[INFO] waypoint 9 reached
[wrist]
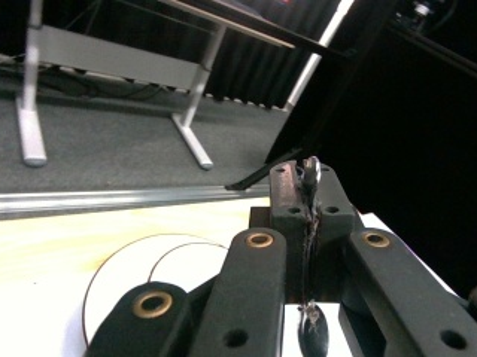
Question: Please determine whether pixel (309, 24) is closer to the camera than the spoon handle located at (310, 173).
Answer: No.

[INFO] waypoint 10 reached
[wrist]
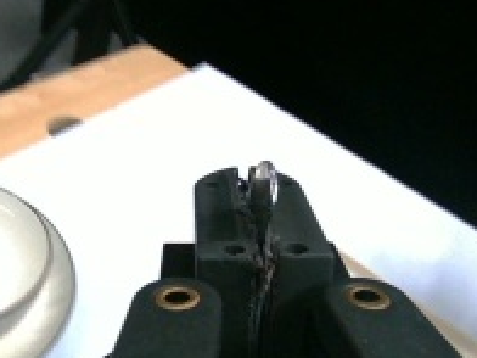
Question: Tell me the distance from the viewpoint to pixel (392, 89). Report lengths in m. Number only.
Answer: 1.16

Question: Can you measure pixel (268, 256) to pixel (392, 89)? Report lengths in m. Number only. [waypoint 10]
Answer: 1.15

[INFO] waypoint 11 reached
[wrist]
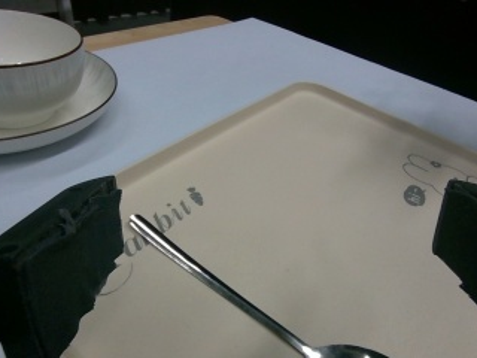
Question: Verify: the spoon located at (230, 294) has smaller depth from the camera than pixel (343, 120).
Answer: Yes.

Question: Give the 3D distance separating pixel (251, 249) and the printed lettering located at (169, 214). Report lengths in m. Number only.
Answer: 0.06

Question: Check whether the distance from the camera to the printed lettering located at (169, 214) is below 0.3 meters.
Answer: Yes.

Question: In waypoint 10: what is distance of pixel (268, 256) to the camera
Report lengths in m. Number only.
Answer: 0.08

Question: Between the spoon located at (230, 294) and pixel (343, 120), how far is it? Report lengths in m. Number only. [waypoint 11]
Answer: 0.26

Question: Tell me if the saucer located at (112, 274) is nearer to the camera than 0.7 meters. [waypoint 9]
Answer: Yes.

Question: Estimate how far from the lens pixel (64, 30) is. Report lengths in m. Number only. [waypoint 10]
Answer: 1.56

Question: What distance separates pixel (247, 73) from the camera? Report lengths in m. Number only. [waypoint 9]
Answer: 2.48

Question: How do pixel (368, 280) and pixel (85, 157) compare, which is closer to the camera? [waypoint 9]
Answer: pixel (368, 280)

